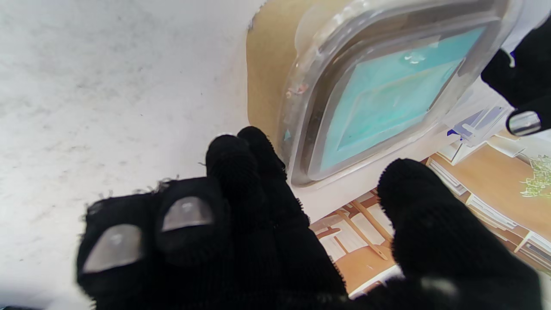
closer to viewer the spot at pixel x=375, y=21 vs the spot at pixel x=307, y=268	spot at pixel x=307, y=268
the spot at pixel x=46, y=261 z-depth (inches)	6.6
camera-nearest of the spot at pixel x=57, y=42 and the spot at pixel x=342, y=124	spot at pixel x=57, y=42
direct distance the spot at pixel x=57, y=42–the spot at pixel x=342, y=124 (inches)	5.4
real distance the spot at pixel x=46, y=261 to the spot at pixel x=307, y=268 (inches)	8.0
